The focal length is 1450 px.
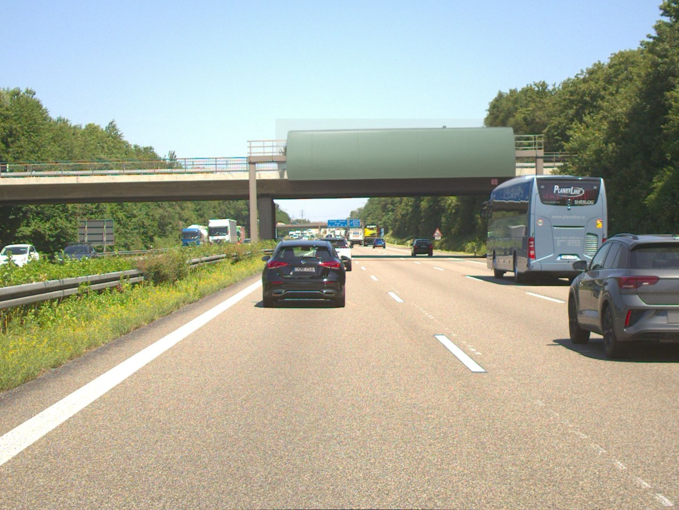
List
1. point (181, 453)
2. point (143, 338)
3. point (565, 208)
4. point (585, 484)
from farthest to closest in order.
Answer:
point (565, 208) > point (143, 338) > point (181, 453) > point (585, 484)

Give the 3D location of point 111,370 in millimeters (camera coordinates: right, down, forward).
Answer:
(-2585, 1302, 16533)

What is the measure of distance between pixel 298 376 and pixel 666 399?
4048mm

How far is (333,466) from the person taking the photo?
9.69 m

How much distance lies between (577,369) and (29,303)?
29.1 feet

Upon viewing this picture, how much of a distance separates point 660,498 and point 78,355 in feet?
32.2

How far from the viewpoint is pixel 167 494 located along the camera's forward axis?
28.5 ft

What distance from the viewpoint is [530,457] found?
10112 millimetres

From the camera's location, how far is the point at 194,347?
19.6 m

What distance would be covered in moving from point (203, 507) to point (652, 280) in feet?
30.8

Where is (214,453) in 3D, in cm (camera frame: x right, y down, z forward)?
(-88, 139, 1025)

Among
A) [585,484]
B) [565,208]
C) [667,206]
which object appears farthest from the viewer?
[667,206]

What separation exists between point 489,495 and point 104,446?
3.26m

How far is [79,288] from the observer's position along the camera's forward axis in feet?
86.5

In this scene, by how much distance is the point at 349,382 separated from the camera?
15.3 m

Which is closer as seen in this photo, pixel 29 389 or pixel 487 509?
pixel 487 509

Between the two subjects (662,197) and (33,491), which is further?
(662,197)

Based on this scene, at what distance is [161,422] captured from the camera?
1194 centimetres

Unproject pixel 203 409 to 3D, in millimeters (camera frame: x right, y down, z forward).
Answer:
(-1202, 1350, 12856)

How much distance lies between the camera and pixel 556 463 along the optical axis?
9872mm

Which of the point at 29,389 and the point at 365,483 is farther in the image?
the point at 29,389

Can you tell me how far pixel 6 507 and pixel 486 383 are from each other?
307 inches

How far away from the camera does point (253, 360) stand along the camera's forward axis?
1797 cm
